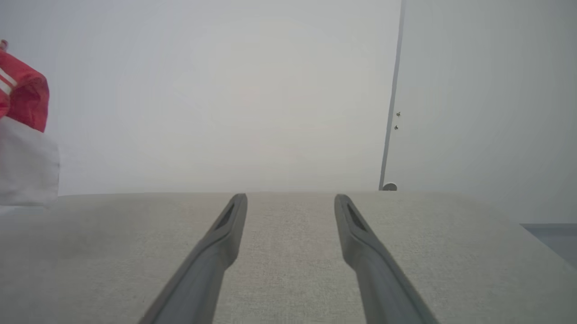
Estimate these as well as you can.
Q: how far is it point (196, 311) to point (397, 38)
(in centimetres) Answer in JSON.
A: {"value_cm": 63.3}
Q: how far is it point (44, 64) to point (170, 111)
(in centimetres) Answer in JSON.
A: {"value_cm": 35.4}
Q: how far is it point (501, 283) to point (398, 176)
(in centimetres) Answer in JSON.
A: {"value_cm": 47.4}
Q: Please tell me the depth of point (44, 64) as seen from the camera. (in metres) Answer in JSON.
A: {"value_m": 0.557}
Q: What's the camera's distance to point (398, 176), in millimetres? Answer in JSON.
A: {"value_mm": 703}
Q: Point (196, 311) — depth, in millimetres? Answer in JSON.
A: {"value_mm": 63}
